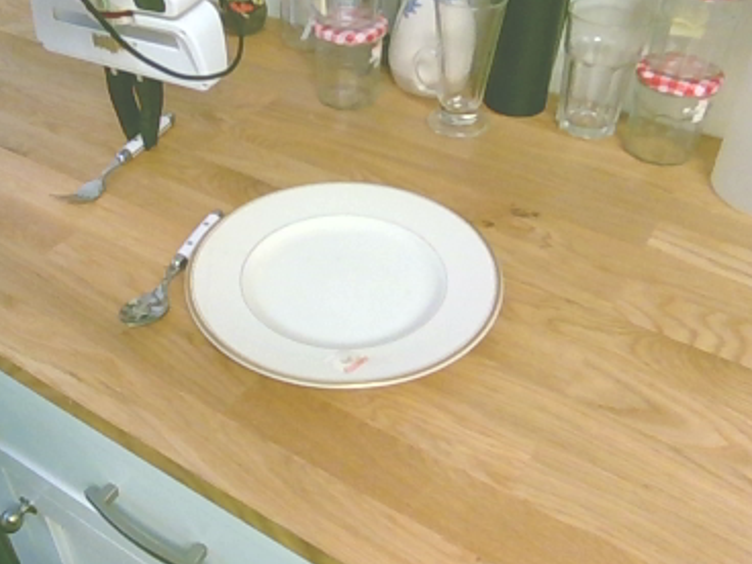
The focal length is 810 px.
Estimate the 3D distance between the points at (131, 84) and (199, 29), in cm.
11.9
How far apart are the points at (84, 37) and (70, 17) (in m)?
0.022
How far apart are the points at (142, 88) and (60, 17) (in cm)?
9.9
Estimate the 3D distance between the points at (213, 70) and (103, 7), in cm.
10.8
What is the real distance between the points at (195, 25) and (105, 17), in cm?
8.5
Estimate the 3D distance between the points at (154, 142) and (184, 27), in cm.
17.6
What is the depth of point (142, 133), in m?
0.829
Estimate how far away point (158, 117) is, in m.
0.827
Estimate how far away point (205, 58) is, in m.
0.718
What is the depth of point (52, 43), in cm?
79.2
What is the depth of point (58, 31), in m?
0.777
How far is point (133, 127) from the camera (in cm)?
82.9
